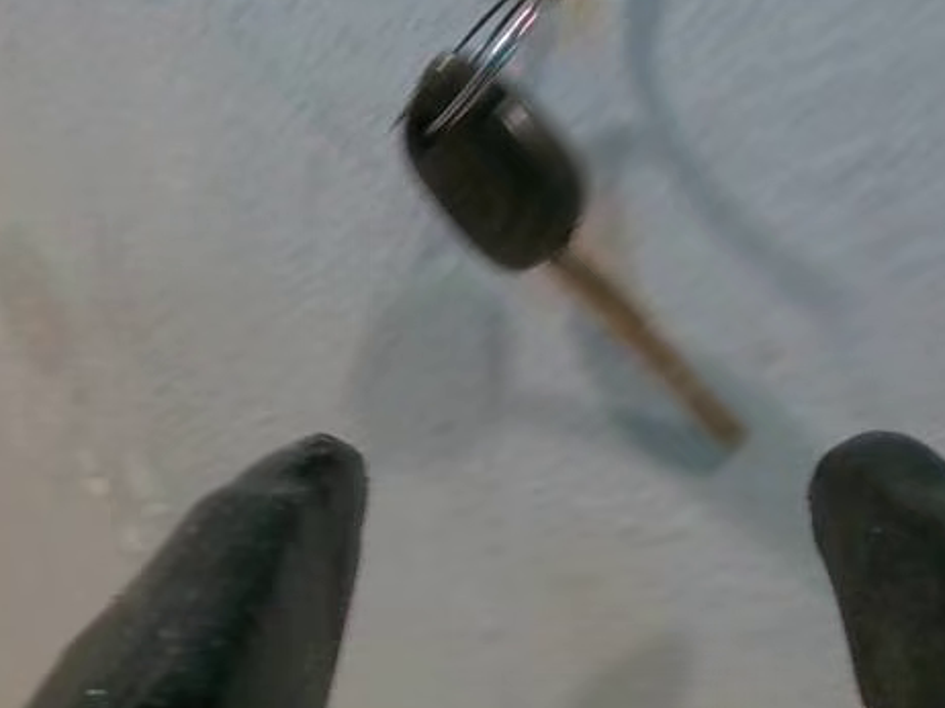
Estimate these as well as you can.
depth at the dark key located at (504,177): 139 millimetres
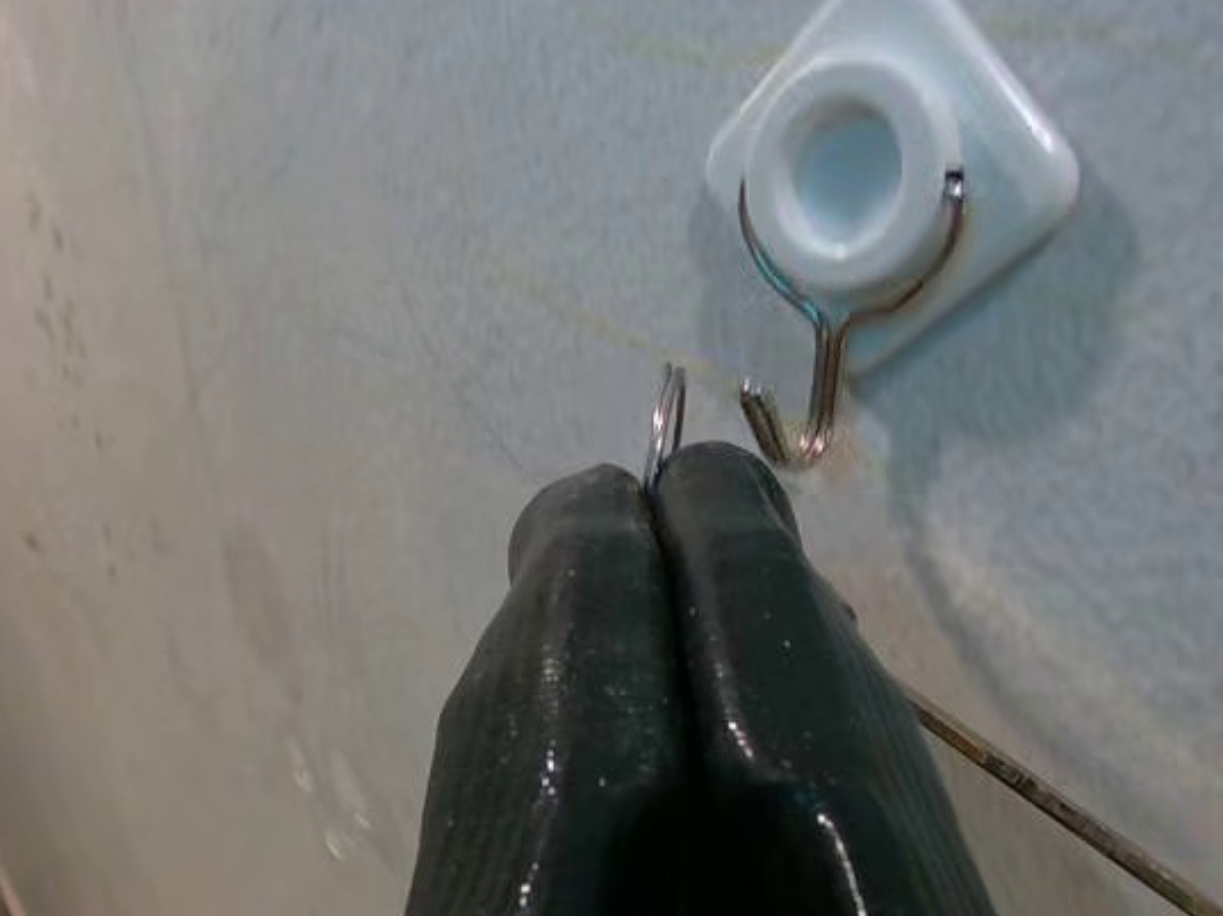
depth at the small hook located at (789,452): 137 millimetres
